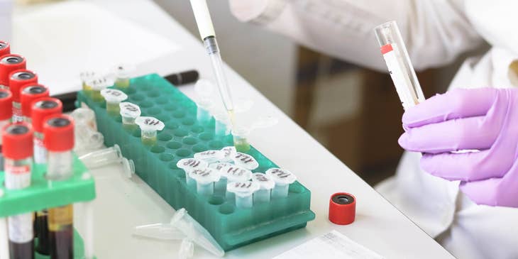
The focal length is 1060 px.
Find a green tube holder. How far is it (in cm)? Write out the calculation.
Pixel: (185, 146)
Edges: (79, 93), (279, 233)
Apparent size = √((279 - 79)² + (233 - 93)²) = 244 px
Actual size ≈ 16.2 cm
Distance from the camera = focal length · actual size / apparent size = 1060 · 16.2 / 244 = 70.4 cm
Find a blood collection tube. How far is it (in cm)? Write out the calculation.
Pixel: (38, 121)
Edges: (35, 162), (47, 97)
Apparent size = √((47 - 35)² + (162 - 97)²) = 66 px
Actual size ≈ 3.7 cm
Distance from the camera = focal length · actual size / apparent size = 1060 · 3.7 / 66 = 59.4 cm
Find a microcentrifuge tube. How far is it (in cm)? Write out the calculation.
Pixel: (102, 157)
Edges: (82, 162), (120, 152)
Apparent size = √((120 - 82)² + (162 - 152)²) = 39 px
Actual size ≈ 2.8 cm
Distance from the camera = focal length · actual size / apparent size = 1060 · 2.8 / 39 = 76.1 cm
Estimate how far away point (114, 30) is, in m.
0.959
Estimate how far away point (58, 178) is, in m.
0.590
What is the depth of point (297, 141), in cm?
77.7
